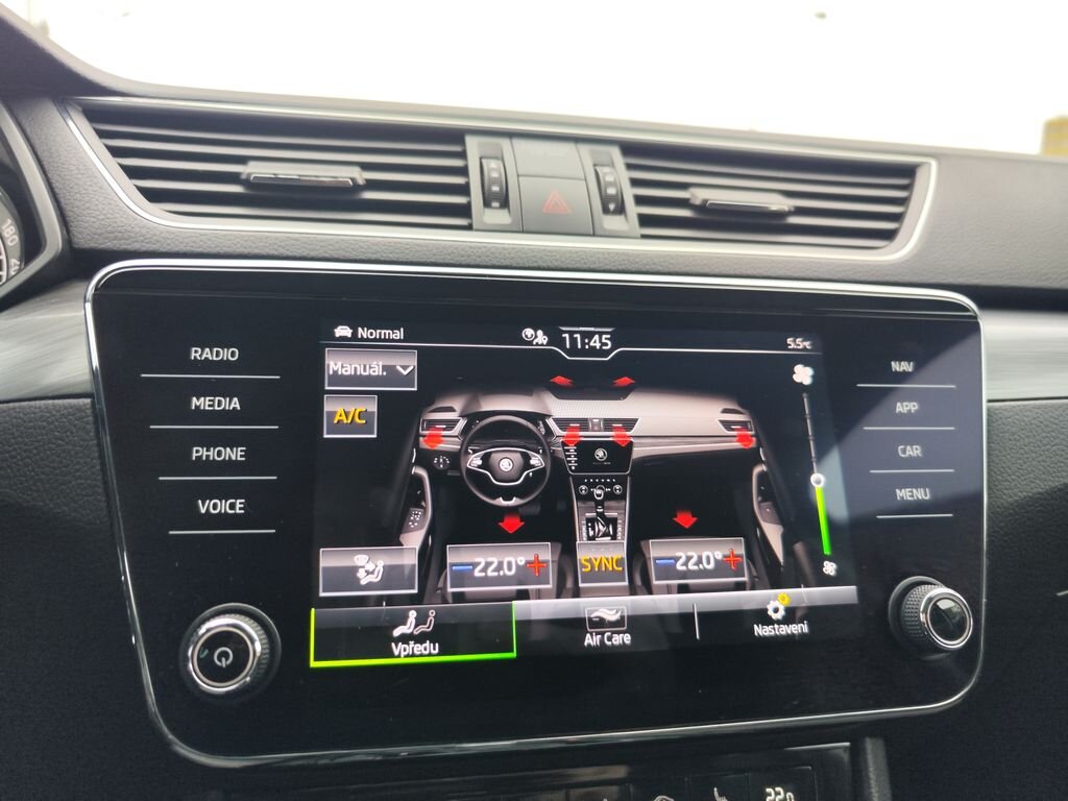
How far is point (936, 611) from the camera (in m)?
0.222
